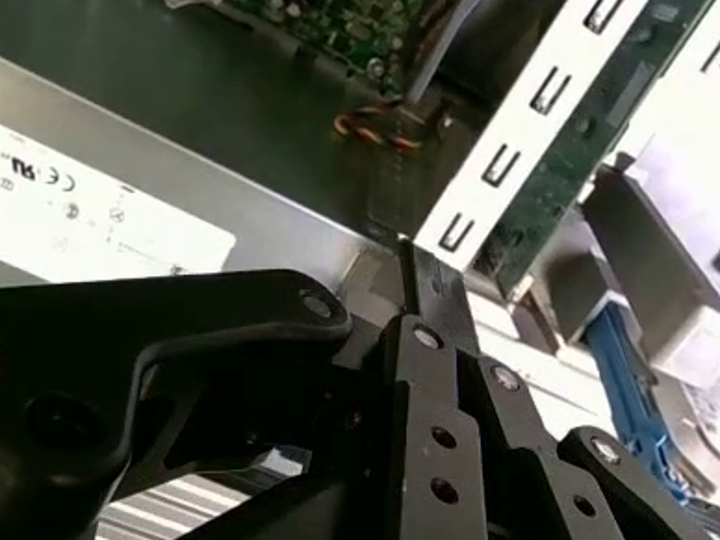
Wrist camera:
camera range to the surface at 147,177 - 8.4 inches
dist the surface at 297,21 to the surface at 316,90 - 1.5 inches
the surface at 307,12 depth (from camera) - 12.8 inches
